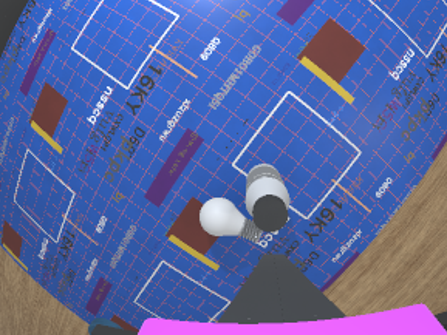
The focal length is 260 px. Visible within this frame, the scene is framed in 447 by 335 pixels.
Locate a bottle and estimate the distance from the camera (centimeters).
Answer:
[268,205], 21.0 centimeters

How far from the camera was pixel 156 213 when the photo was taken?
1.160ft

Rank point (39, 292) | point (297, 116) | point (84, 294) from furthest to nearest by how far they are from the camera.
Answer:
point (39, 292) → point (84, 294) → point (297, 116)

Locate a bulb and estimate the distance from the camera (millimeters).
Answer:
(226,220), 297 millimeters

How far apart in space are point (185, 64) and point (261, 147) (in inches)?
5.67

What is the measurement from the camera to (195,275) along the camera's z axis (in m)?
0.369

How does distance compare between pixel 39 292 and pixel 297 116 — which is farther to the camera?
pixel 39 292

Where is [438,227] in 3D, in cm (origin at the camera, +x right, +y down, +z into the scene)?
(135.6, 37.4, 122.0)

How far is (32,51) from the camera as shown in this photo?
0.324 metres

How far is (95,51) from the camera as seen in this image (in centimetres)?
31.6

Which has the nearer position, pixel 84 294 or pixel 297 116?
pixel 297 116

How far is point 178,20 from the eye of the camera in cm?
29.8

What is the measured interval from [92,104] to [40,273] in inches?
14.37

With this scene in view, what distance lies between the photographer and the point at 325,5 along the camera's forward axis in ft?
0.898

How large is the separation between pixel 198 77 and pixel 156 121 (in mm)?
76

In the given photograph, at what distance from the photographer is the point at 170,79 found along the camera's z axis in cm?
31.5

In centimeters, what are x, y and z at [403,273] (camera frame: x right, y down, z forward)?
(115.5, 69.3, 130.7)

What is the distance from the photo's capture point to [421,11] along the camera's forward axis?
25.3 cm

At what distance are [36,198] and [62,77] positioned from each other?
209 mm
